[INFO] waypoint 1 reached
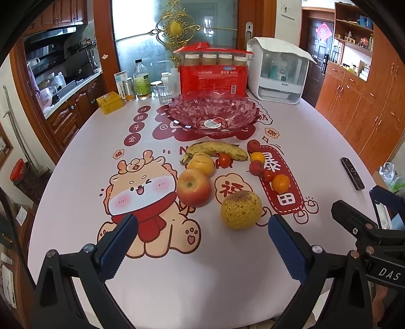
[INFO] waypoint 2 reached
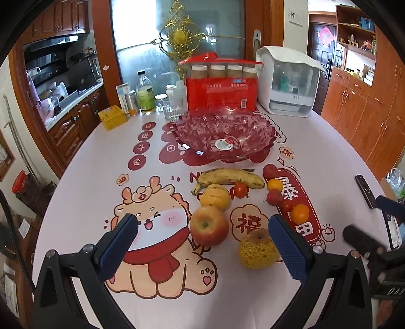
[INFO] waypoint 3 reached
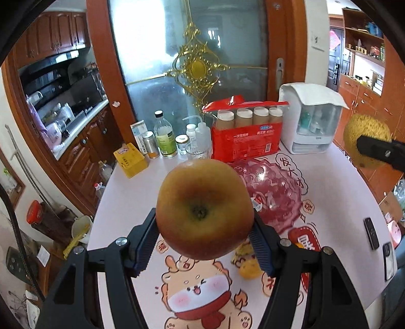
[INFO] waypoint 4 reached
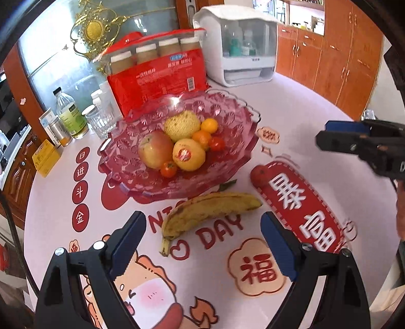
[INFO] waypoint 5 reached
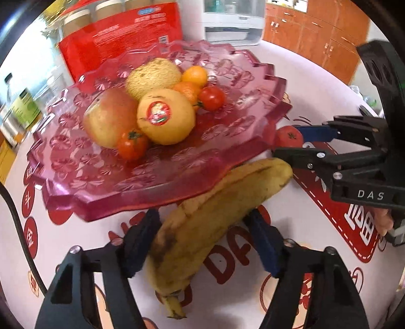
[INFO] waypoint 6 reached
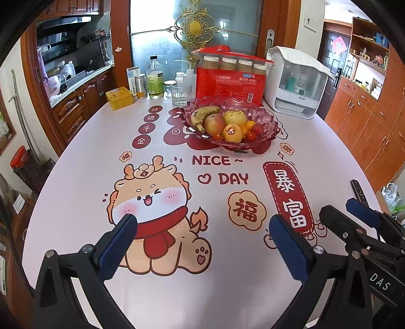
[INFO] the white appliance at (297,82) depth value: 51.1 cm
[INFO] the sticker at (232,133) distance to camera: 38.9 cm
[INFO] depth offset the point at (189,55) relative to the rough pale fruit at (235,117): 17.7 cm
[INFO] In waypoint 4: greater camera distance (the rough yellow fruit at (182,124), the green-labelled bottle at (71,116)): the green-labelled bottle
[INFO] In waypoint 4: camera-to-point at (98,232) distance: 21.4 cm
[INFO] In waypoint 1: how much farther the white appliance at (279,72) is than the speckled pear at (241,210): 31.2 cm
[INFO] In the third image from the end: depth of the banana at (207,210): 20.0 cm
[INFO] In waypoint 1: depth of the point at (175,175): 35.0 cm
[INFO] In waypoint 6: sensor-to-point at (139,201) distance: 29.6 cm
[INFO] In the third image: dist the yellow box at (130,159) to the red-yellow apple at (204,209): 60.6 cm
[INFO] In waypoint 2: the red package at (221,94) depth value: 54.0 cm
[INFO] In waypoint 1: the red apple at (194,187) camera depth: 26.7 cm
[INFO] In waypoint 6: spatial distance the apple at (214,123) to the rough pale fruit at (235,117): 7.2 cm
